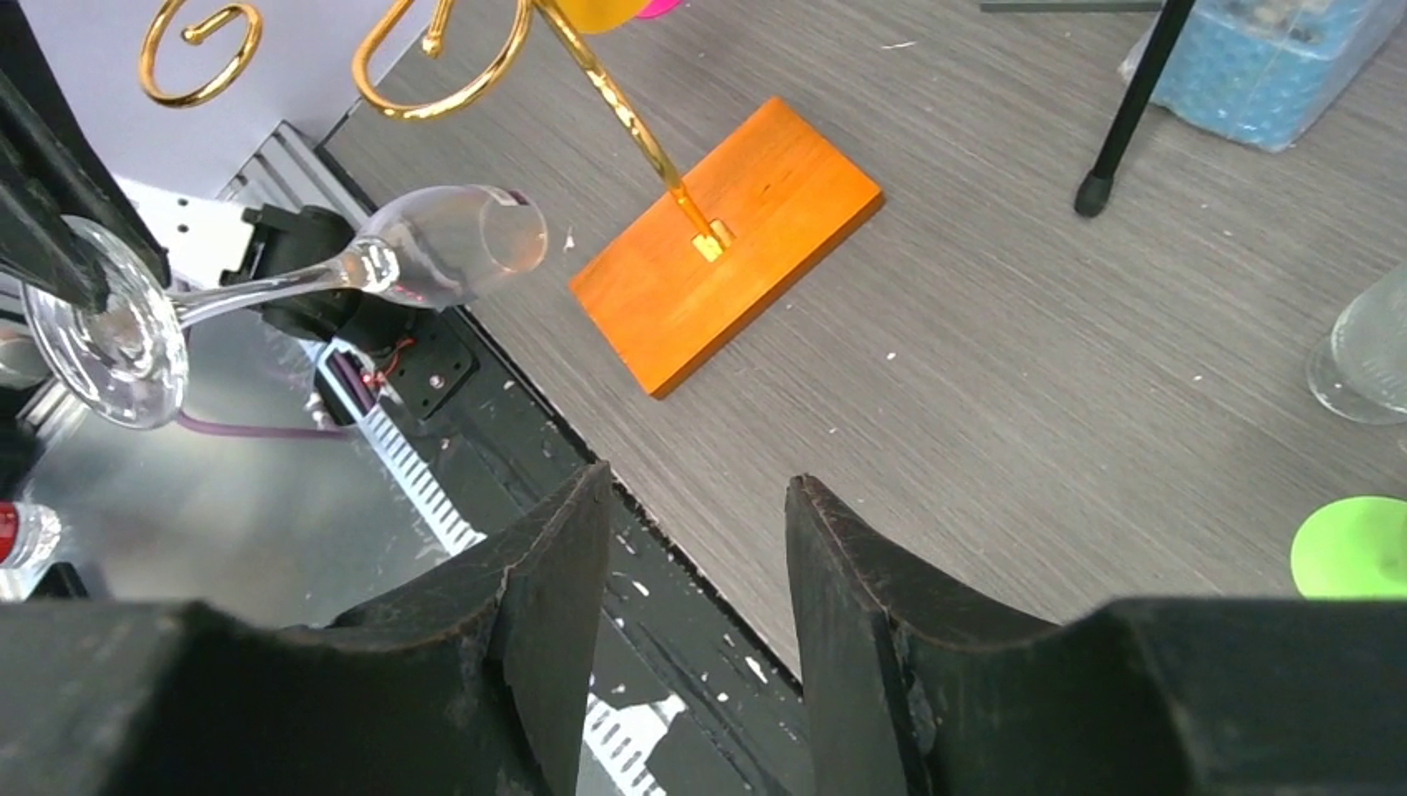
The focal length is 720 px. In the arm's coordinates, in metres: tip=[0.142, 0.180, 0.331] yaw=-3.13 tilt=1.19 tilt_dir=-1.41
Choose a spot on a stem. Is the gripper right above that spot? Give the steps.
Stem: at (334, 274)
Spot straight below the gripper: (884, 567)
Gap right in the image ≈ -0.187 m
Gap up in the image ≈ 0.107 m
Image right, in the arm's axes = (cos(yaw), sin(yaw)) = (cos(-3.13), sin(-3.13)) = (-1.000, -0.012)
Image up, in the arm's axes = (-sin(yaw), cos(yaw)) = (0.012, -1.000)
Move = gap right × image right + gap up × image up = -0.187 × (-1.000, -0.012) + 0.107 × (0.012, -1.000) = (0.188, -0.105) m
New position = tip + move = (0.142, 0.180) + (0.188, -0.105) = (0.330, 0.075) m
Distance to move = √(0.188² + (-0.105)²) = 0.215 m
Lined up (within 0.02 m)? 0.215 ≥ 0.02, so no
